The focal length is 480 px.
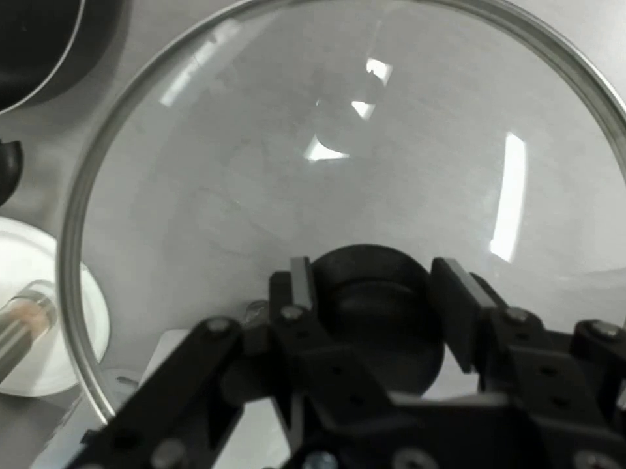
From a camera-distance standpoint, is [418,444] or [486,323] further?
[486,323]

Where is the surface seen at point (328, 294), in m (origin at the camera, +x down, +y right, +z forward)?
(0.020, 0.005, 0.157)

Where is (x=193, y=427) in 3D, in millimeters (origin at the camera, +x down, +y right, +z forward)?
(38, -23, 92)

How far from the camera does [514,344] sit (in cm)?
11.3

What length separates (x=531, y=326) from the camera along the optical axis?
0.126 meters

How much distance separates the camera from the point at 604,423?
0.086m

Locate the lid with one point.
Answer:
(230, 189)

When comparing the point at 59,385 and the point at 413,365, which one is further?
the point at 59,385

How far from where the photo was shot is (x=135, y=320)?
0.532m

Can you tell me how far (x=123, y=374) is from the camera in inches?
21.74

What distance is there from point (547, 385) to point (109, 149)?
0.177 metres

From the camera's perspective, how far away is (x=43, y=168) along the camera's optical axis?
0.474 metres

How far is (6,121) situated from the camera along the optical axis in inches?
18.07

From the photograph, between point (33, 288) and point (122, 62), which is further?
point (33, 288)

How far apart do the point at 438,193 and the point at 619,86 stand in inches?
6.89

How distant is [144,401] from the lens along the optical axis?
0.301ft

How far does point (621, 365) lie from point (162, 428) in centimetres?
10.2

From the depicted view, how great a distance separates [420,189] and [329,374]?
385 millimetres
